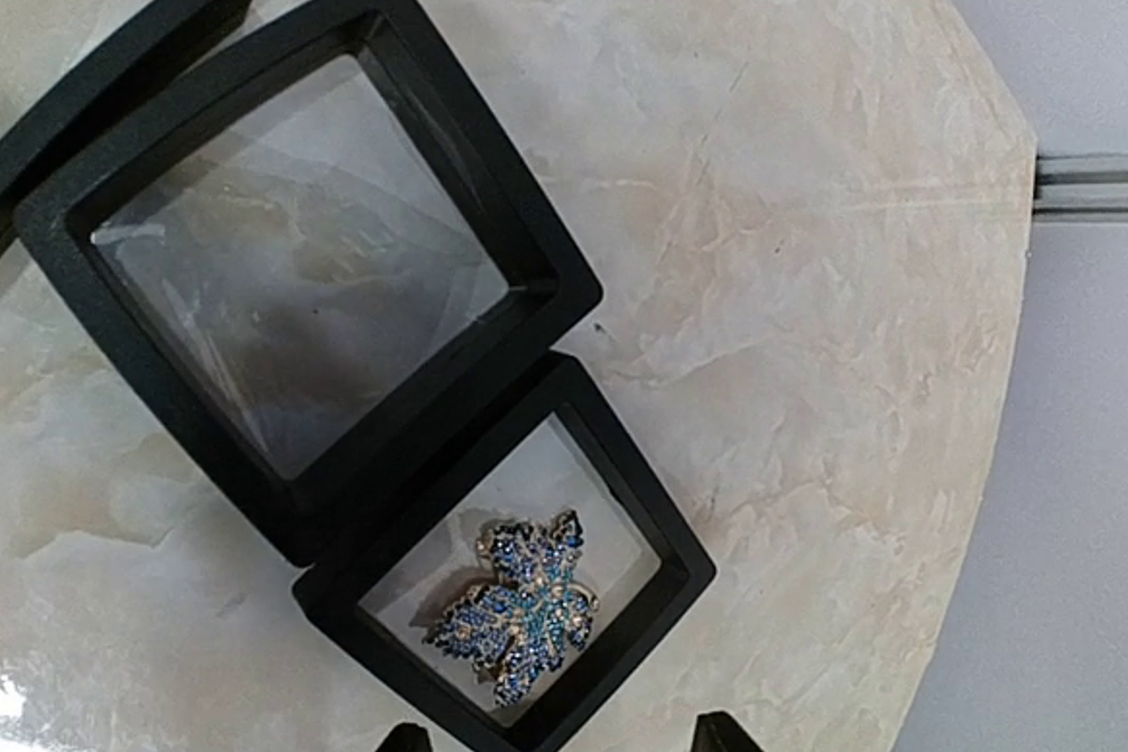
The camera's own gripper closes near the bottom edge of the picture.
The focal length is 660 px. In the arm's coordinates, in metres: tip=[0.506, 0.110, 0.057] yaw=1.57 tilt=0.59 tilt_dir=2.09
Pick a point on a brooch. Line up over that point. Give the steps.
Brooch: pixel (513, 609)
Spot straight below the gripper: (458, 647)
Error right in the image ≈ 0.012 m
Error up in the image ≈ 0.005 m
Image right, in the arm's axes = (cos(yaw), sin(yaw)) = (cos(1.57), sin(1.57)) = (0.001, 1.000)
Image up, in the arm's axes = (-sin(yaw), cos(yaw)) = (-1.000, 0.001)
Move = error right × image right + error up × image up = 0.012 × (0.001, 1.000) + 0.005 × (-1.000, 0.001) = (-0.005, 0.012) m
Goal = tip + move = (0.506, 0.110) + (-0.005, 0.012) = (0.501, 0.122) m
Distance to move = √((-0.005)² + 0.012²) = 0.013 m
Lined up before the move (within 0.02 m)? 0.013 < 0.02, so yes
